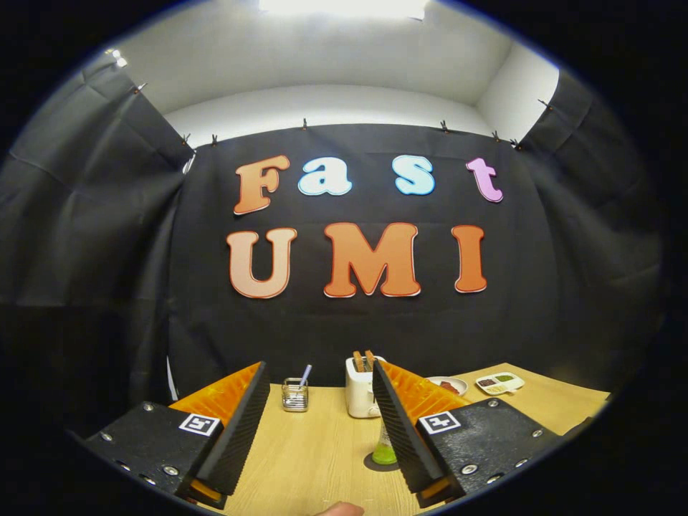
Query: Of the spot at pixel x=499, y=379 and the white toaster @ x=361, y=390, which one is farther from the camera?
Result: the spot at pixel x=499, y=379
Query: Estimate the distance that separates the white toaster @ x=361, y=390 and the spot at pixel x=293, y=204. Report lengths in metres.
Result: 0.758 metres
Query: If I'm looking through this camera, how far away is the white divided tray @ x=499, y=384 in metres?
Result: 0.509 metres
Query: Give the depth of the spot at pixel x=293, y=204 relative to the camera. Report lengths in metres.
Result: 0.876 metres
